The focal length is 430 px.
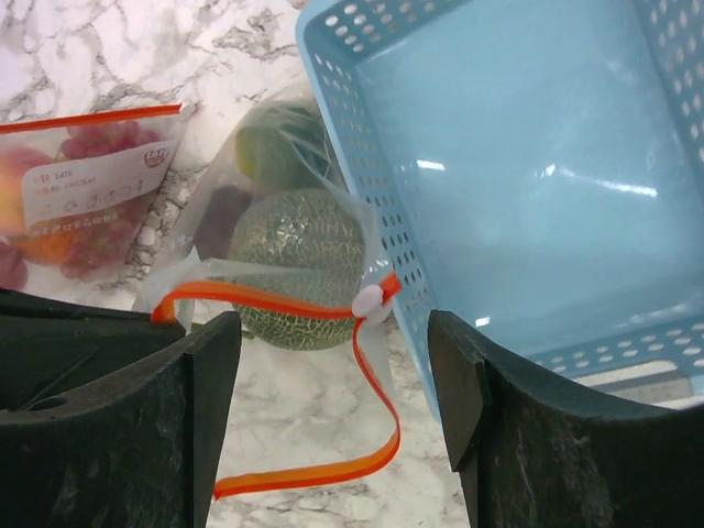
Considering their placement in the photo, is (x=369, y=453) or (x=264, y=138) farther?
(x=369, y=453)

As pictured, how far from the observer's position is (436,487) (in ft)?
1.256

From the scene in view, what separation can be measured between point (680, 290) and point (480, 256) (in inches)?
5.33

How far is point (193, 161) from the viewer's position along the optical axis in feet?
1.407

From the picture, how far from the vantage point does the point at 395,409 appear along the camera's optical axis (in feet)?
1.241

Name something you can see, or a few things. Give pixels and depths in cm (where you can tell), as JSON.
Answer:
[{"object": "blue mesh basket", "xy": [528, 165]}, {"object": "green-yellow fruit", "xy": [276, 149], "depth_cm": 27.7}, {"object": "white slider", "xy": [369, 303]}, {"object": "grey-green melon", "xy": [292, 235]}]

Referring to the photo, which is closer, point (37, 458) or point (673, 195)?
point (37, 458)

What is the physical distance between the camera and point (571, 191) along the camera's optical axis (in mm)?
310

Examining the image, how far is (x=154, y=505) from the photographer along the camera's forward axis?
0.082 m

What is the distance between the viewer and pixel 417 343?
29.0 centimetres

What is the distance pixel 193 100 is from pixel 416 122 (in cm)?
22.5

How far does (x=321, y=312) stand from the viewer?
0.701 ft

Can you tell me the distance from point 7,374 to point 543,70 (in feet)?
1.174

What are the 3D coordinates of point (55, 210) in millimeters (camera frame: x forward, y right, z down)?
(360, -251, -47)

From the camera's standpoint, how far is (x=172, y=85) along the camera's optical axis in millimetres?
426

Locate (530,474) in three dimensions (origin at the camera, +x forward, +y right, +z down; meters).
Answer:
(0.069, 0.028, 0.033)

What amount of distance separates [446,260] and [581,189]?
0.110m

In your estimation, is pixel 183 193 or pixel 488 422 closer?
pixel 488 422
